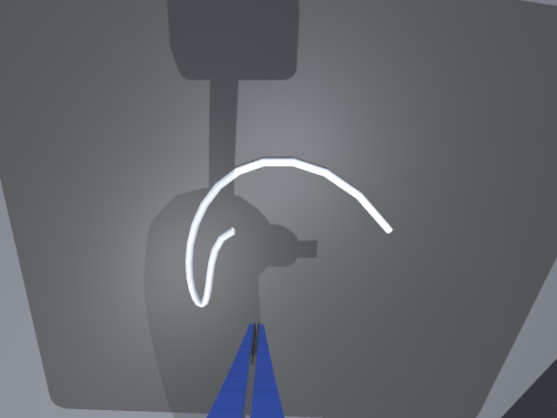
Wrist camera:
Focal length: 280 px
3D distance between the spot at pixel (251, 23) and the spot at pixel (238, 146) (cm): 7
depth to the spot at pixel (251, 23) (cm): 16
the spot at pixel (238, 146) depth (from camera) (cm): 19
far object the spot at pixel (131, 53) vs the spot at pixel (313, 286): spot at pixel (313, 286)
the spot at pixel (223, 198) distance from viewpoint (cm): 20
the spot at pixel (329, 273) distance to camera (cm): 22
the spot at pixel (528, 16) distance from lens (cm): 17
